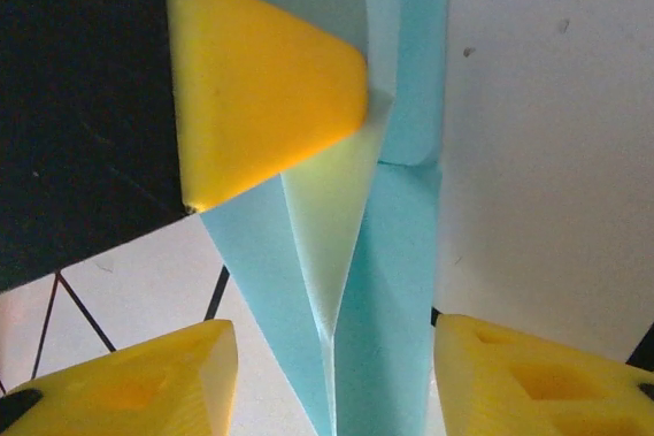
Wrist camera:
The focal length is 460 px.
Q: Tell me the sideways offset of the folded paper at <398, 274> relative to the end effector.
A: 1.6 cm to the right
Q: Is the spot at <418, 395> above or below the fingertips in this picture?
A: below
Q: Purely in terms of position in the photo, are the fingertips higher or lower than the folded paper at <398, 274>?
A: lower
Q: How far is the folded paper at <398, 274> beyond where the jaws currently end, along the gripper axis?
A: 1.7 cm
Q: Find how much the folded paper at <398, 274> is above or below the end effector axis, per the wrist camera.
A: 0.3 cm up
